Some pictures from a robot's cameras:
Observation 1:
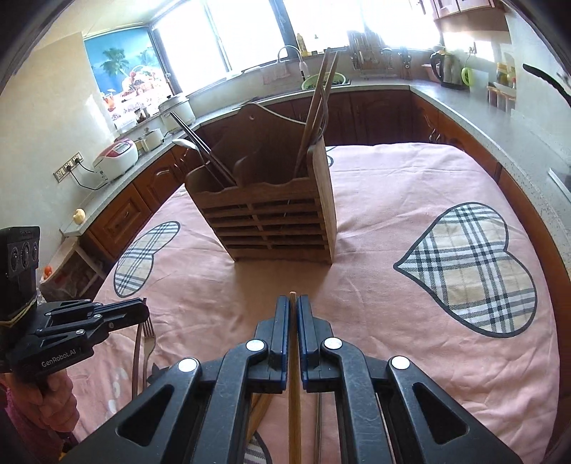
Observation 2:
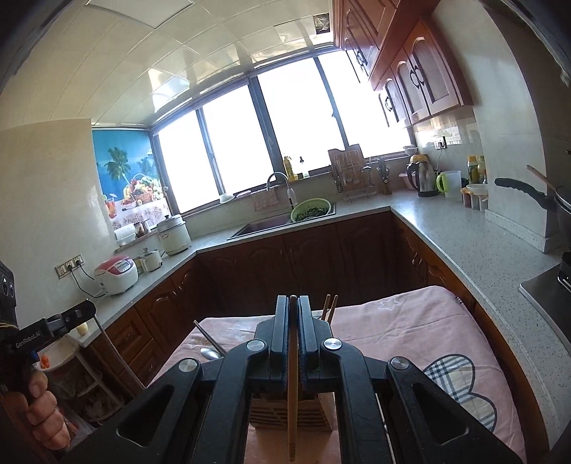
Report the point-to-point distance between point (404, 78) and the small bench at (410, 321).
124.5 cm.

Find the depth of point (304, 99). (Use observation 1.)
108.1 cm.

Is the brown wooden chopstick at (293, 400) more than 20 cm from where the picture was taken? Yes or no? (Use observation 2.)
No.

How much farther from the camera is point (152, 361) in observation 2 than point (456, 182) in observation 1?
66.7 cm.

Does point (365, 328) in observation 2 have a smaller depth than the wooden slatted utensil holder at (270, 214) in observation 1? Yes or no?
No.

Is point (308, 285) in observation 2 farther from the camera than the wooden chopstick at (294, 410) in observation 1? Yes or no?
Yes.

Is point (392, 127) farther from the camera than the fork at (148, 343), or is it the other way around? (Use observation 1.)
Point (392, 127).

